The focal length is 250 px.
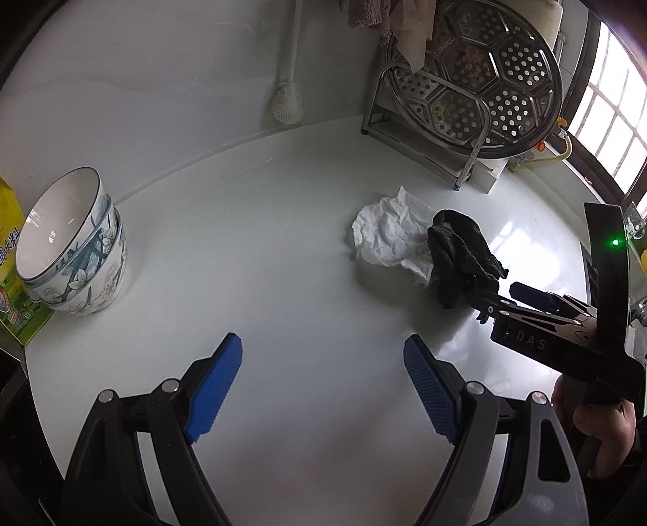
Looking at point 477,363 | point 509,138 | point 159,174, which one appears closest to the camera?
point 477,363

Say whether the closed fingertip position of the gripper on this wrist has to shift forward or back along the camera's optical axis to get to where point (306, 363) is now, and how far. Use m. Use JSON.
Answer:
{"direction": "forward", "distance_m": 0.051}

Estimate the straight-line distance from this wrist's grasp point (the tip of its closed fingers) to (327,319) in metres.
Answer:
0.07

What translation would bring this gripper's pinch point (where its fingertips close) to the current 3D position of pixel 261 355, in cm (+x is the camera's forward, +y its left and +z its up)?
(5.0, 4.8, -3.0)

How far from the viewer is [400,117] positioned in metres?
0.42

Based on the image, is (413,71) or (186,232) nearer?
(186,232)

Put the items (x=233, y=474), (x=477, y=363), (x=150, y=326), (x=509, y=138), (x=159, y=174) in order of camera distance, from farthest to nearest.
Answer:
1. (x=509, y=138)
2. (x=159, y=174)
3. (x=477, y=363)
4. (x=150, y=326)
5. (x=233, y=474)

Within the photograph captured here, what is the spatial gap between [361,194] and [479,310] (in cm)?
20.7

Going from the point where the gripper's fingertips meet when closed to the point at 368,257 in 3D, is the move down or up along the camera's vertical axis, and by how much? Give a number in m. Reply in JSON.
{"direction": "up", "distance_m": 0.048}

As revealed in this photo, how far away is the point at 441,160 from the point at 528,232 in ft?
0.72

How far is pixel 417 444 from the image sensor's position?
0.15 m

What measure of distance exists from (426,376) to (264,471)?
13.6cm

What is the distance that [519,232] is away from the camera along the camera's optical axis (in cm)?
33.8

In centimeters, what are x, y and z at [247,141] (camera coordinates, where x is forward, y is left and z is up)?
(29.0, 10.1, 17.5)

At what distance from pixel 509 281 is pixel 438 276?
0.512 feet

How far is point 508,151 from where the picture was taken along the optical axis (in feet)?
0.89

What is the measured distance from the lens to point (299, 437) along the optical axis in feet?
0.48

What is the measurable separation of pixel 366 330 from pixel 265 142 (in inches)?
10.89

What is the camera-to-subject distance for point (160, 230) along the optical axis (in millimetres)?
234

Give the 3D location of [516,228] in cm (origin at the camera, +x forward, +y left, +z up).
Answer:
(34.4, -35.2, 7.7)

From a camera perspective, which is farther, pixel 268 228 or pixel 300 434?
pixel 268 228

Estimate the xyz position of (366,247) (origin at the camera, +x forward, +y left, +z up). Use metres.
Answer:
(0.245, -0.044, 0.024)

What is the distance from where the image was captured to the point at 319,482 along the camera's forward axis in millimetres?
129

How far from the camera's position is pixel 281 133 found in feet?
1.03

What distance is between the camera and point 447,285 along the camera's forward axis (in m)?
0.20

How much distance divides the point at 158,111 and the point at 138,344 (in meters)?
0.23

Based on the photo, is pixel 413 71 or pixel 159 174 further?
pixel 413 71
